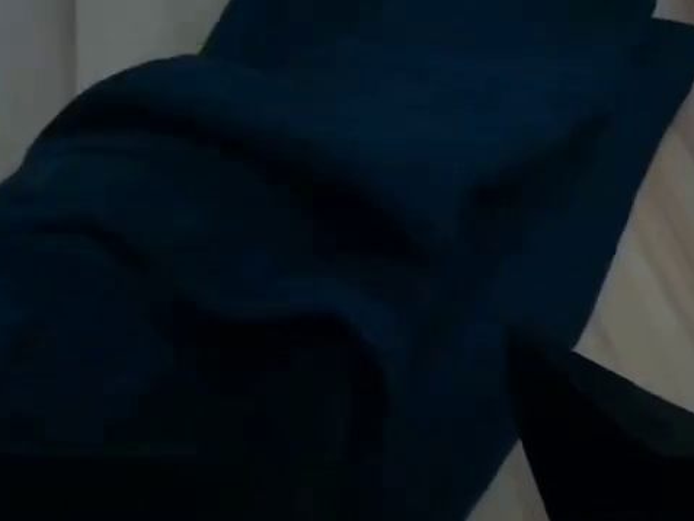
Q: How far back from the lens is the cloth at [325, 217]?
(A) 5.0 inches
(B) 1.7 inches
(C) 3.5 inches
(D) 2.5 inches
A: A
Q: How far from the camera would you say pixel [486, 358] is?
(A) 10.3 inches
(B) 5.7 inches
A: B
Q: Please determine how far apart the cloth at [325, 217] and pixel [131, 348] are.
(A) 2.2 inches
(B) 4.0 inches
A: A
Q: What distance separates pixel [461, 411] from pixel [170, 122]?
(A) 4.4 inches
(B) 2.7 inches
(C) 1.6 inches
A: A
